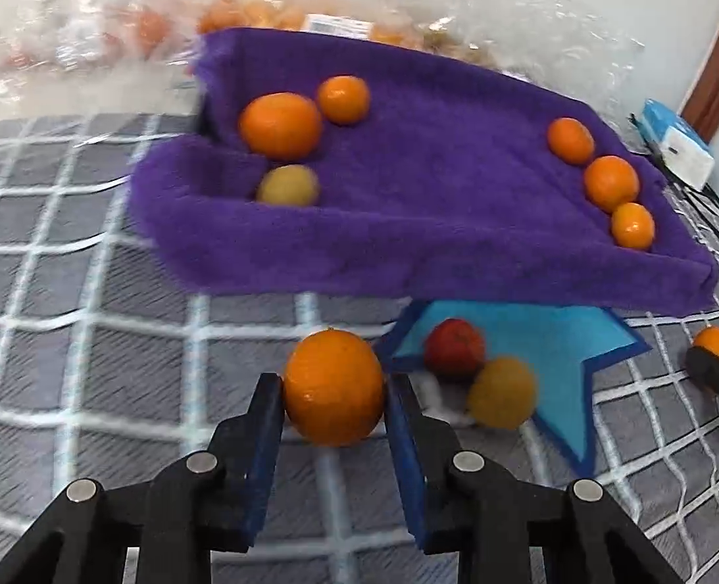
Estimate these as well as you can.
camera depth of the grey checked bed cover at (11, 353): 11 cm
the round orange at (335, 387) range from camera: 10 cm
the purple towel at (439, 235) / the yellowish fruit at (501, 394) distance: 6 cm
the round orange at (335, 387) distance from the grey checked bed cover at (11, 353): 12 cm
the yellowish fruit at (501, 394) observed depth: 13 cm
point (177, 170) distance from viewpoint: 13 cm
point (179, 253)-to-point (257, 296) depth gap: 2 cm
